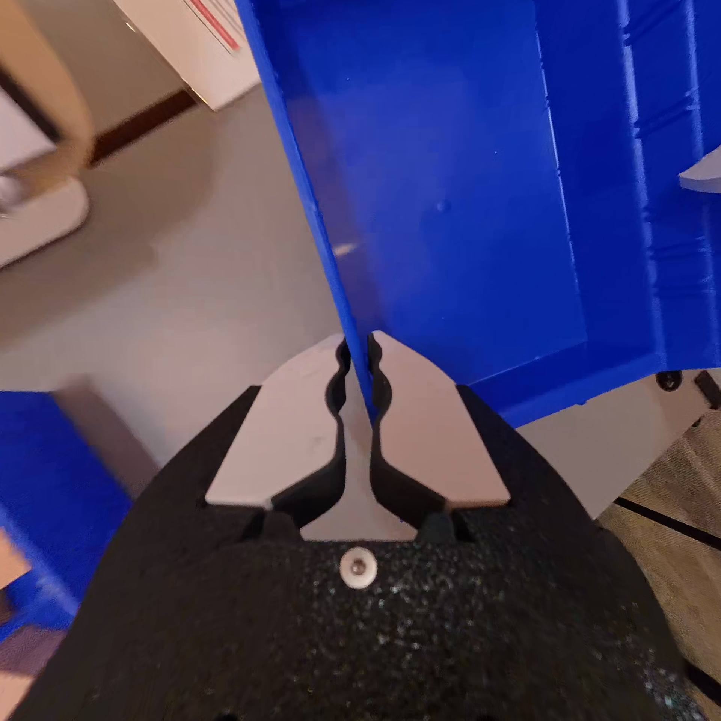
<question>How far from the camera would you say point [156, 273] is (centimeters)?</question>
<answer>27.6 centimeters</answer>
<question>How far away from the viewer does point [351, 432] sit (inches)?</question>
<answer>11.7 inches</answer>
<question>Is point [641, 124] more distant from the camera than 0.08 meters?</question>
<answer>yes</answer>
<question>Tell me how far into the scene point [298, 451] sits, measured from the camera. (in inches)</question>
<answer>2.9 inches</answer>
